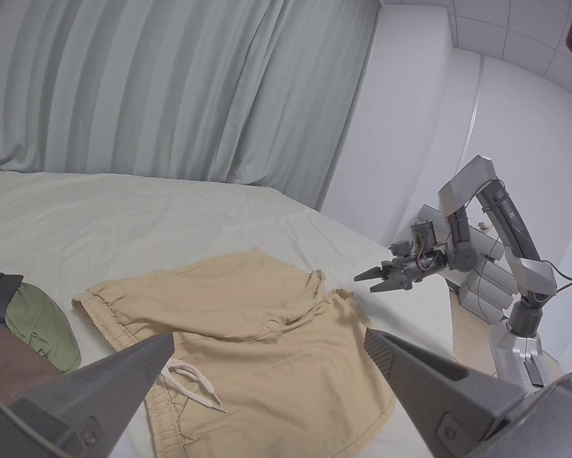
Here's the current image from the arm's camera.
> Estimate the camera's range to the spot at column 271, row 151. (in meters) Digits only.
1.568
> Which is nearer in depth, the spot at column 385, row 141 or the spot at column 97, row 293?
spot at column 97, row 293
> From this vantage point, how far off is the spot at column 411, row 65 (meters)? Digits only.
1.730
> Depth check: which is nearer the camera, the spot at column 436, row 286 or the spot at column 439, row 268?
spot at column 439, row 268
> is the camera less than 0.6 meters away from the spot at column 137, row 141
nope
